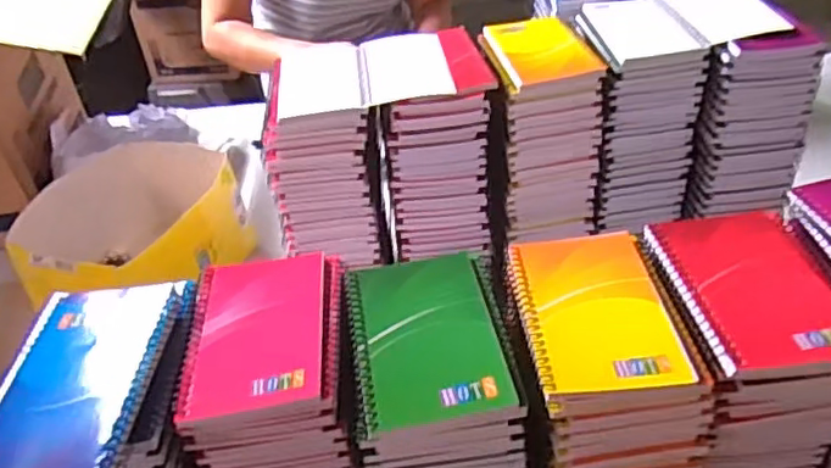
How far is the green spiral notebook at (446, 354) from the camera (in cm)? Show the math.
Edges: (353, 273), (414, 454)
Actual size ≈ 11.6 cm
Size in pixels = √((414 − 353)² + (454 − 273)²) = 191 px
Focal length ≈ 720 px
Depth = focal length × actual size / size in pixels = 720 × 11.6 / 191 = 43.7 cm
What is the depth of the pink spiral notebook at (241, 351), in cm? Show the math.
Edges: (251, 262), (251, 420)
Actual size ≈ 9.8 cm
Size in pixels = 420 − 262 = 158 px
Depth = focal length × actual size / size in pixels = 720 × 9.8 / 158 = 44.7 cm
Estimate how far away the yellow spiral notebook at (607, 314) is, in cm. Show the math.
Edges: (576, 237), (629, 409)
Actual size ≈ 10.9 cm
Size in pixels = √((629 − 576)² + (409 − 237)²) = 180 px
Depth = focal length × actual size / size in pixels = 720 × 10.9 / 180 = 43.6 cm
